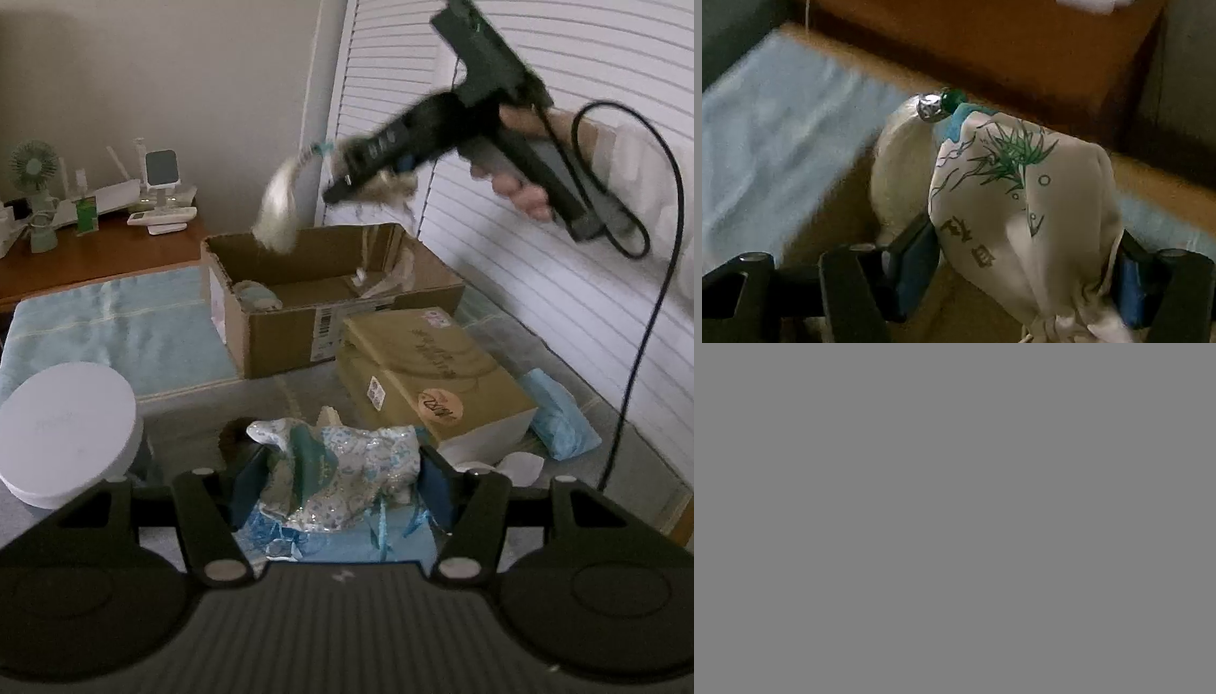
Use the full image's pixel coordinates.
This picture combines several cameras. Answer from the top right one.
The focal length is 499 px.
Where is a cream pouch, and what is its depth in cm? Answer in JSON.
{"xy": [1030, 223], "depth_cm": 10.8}
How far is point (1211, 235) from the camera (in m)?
0.32
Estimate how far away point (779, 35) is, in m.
0.45
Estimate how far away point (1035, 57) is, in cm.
52.8
